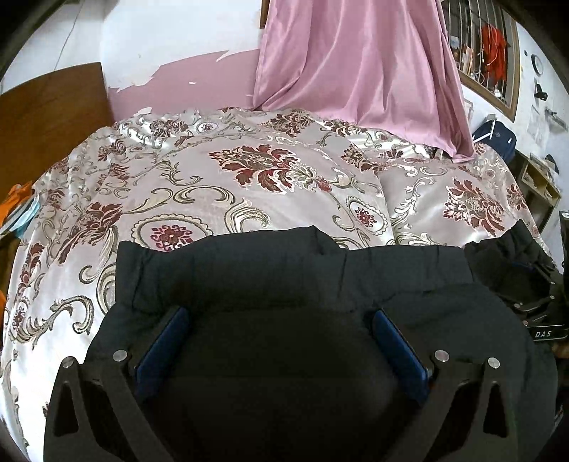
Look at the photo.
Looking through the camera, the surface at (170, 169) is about 30 cm away.
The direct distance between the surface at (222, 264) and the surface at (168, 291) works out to 4 cm.
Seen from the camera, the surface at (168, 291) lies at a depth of 12 cm.
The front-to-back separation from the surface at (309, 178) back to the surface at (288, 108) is 51 cm.
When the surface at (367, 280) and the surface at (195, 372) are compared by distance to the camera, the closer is the surface at (195, 372).
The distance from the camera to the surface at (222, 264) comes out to 13 cm.
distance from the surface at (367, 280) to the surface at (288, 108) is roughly 93 cm
